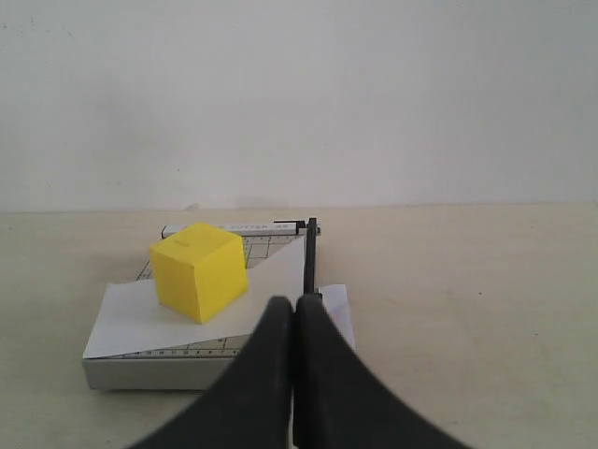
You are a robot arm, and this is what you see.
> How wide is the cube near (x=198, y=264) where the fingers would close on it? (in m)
around 0.083 m
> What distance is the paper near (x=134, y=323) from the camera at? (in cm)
around 41.8 cm
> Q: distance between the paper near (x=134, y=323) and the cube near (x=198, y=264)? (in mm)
around 88 mm
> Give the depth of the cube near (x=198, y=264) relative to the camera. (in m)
around 0.393 m
